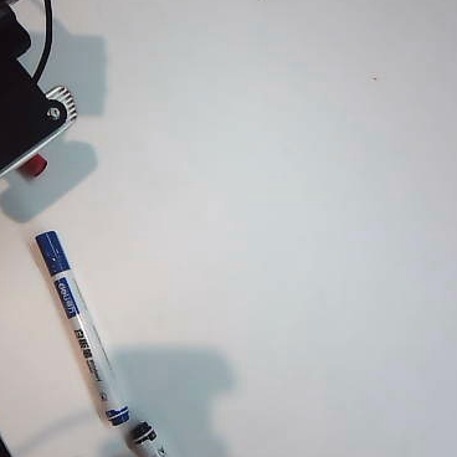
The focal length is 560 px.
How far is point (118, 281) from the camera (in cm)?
41.8
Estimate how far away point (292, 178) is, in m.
0.452
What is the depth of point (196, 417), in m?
0.408
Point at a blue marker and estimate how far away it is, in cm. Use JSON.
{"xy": [116, 411], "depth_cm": 38.7}
